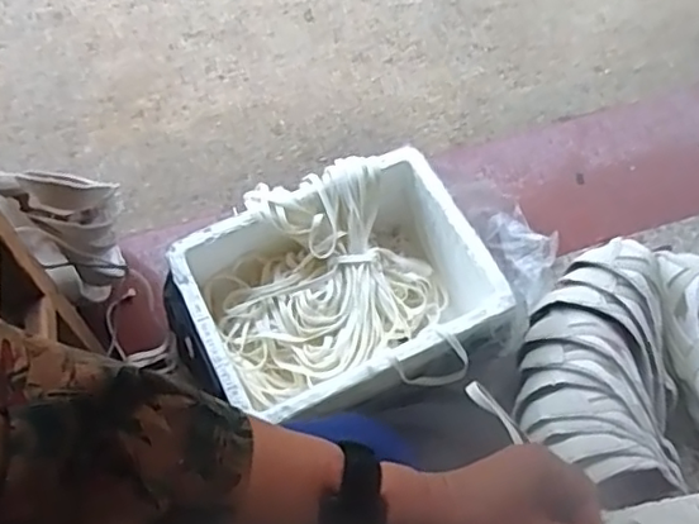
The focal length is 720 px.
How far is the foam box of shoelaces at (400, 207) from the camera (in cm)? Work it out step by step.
Opposite edges: (205, 351), (481, 238)
Real span: about 35.9 cm
Span in pixels = sqrt((481 - 205)^2 + (351 - 238)^2) = 298 px
Depth = focal length * real span / span in pixels = 720 * 35.9 / 298 = 86.7 cm
